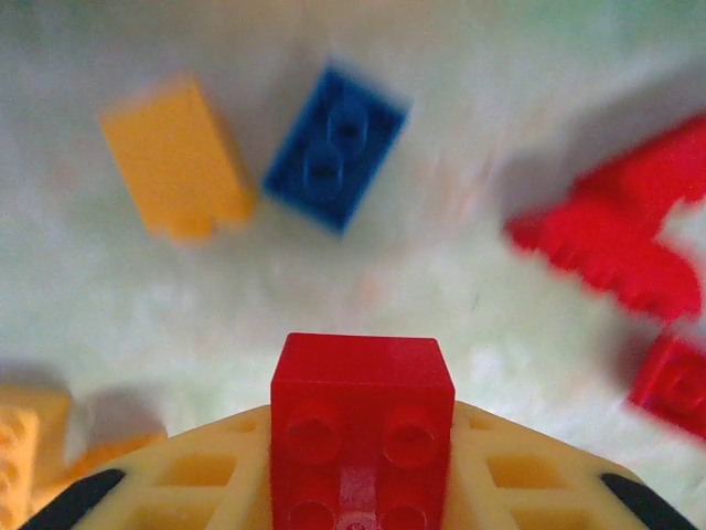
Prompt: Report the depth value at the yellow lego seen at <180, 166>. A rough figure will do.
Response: 13cm

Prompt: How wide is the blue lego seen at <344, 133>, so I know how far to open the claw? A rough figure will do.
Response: 3cm

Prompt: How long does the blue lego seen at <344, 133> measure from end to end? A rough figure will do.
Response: 5cm

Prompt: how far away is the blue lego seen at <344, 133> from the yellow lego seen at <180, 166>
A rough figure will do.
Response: 5cm

